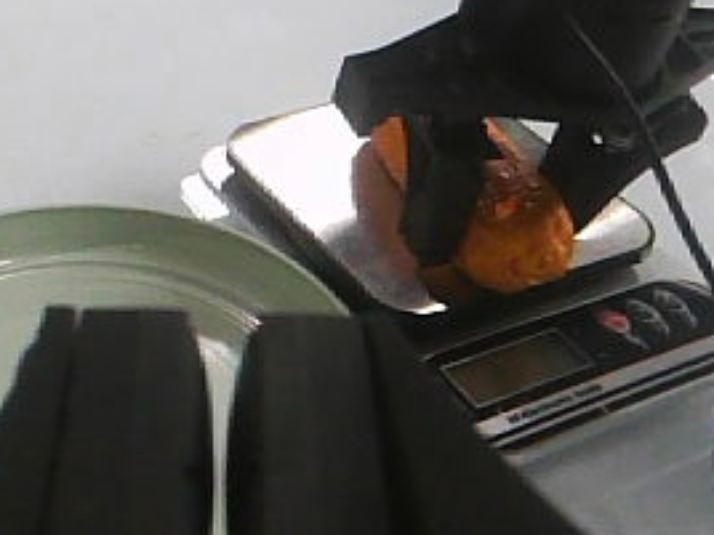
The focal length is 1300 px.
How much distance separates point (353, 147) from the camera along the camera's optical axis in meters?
0.56

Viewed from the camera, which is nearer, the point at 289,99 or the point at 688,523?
the point at 688,523

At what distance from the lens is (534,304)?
50.7 cm

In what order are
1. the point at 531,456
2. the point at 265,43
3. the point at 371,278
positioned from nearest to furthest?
the point at 531,456
the point at 371,278
the point at 265,43

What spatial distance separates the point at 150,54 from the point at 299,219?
219 mm

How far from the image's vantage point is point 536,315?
1.667 feet

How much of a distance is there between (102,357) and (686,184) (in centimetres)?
57.4

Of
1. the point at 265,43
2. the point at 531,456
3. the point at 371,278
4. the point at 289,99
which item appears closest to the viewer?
the point at 531,456

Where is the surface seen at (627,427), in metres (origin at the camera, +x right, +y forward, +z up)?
(0.097, 0.502, -0.057)

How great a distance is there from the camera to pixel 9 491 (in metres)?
0.09

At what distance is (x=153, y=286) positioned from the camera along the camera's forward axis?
51.3 cm

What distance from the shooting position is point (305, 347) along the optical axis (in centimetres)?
10.8

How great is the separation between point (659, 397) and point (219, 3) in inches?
14.83

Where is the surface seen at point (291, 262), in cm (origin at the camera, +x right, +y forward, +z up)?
(-2.5, 49.9, 0.2)

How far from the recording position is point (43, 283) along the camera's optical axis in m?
0.50

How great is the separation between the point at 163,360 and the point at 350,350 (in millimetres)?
16

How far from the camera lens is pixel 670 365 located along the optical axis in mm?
497

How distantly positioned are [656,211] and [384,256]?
17.9cm

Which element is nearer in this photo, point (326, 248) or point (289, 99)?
point (326, 248)

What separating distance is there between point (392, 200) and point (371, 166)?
2.1cm

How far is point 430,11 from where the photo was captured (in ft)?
2.53

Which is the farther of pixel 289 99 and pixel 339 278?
pixel 289 99

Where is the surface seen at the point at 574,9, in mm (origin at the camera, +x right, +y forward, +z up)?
(65, 396, 78)
